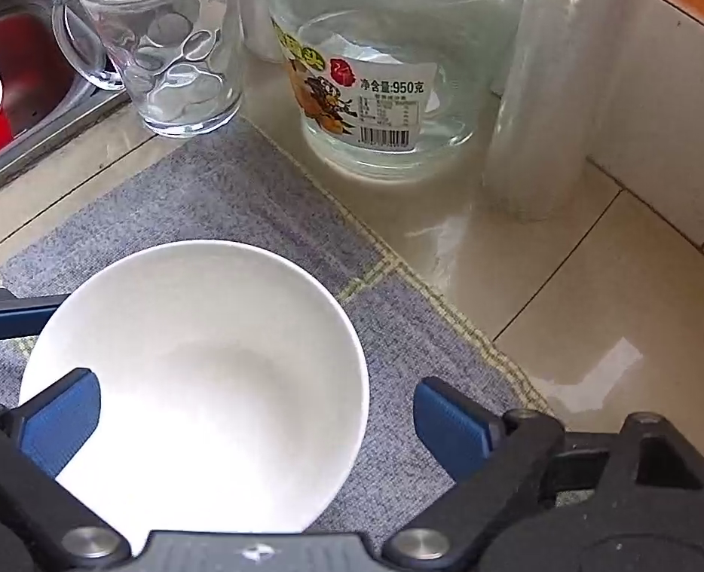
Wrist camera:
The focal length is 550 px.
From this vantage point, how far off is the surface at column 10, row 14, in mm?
~371mm.
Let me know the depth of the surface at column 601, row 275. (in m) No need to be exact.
~0.25m.
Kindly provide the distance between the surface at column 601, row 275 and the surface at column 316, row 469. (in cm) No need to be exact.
~17cm.
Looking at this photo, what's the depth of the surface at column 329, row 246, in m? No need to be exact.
~0.25m.
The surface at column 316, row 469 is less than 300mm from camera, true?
Yes.
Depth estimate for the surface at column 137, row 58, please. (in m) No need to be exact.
~0.23m.
